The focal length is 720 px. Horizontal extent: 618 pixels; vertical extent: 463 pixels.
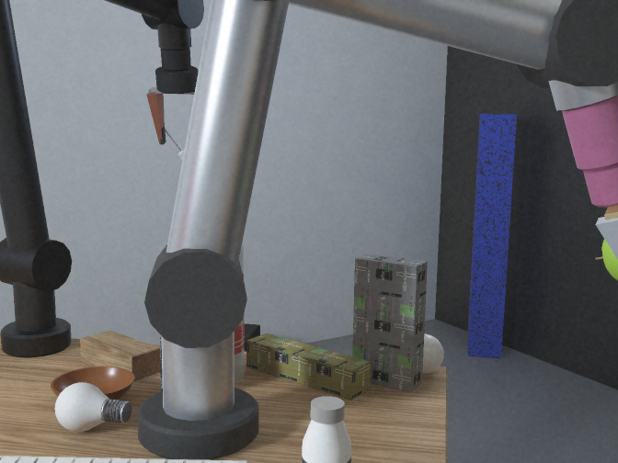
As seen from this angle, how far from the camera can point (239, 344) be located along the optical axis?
0.998m

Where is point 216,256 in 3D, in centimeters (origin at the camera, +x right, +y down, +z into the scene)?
(-9.6, 2.6, 75.1)

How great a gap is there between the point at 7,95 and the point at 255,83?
0.450 m

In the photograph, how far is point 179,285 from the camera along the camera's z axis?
2.464 ft

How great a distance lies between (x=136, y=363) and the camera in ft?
3.271

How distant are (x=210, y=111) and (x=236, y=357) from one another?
39.0cm

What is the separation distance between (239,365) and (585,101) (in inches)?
22.25

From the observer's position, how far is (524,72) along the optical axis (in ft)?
2.874

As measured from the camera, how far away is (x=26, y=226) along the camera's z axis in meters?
1.063

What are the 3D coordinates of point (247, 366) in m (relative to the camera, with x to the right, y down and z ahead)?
(-0.090, 0.197, 1.052)

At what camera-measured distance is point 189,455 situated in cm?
77.3

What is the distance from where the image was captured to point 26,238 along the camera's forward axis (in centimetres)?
106.7

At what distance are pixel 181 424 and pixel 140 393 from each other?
0.625ft

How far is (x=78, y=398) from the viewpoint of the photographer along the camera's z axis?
82.4cm

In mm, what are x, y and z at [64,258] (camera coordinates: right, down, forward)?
(-375, 42, 1109)

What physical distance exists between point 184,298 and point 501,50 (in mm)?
442

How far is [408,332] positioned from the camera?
0.956 m

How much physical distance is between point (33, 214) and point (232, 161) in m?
0.453

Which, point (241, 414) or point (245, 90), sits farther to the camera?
point (241, 414)
